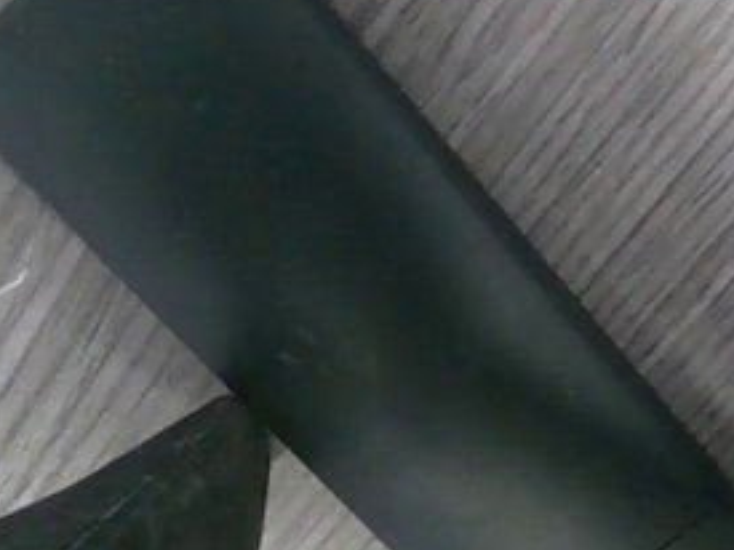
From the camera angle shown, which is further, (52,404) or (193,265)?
(52,404)

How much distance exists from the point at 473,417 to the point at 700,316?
1.22 inches

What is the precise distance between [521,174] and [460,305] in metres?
0.017

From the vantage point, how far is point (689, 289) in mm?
139

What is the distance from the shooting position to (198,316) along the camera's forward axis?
14.2cm

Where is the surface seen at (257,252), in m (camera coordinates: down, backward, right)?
(-0.003, -0.136, -0.012)

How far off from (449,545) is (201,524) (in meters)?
0.035

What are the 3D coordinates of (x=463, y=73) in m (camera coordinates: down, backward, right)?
(-0.023, -0.133, 0.011)

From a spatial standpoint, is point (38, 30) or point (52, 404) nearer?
point (38, 30)

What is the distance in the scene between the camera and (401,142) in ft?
0.426

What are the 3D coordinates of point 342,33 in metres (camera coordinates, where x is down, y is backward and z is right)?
(-0.026, -0.129, -0.002)

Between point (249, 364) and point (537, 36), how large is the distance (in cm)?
5.2

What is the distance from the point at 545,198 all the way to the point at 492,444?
0.100 ft

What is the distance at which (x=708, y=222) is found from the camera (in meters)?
0.135

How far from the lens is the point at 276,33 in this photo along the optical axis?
127 millimetres

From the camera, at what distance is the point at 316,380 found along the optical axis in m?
0.141

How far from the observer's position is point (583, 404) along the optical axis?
0.448 ft

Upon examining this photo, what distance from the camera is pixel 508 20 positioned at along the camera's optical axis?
0.425 feet

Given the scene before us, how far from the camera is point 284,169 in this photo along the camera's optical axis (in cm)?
13.1
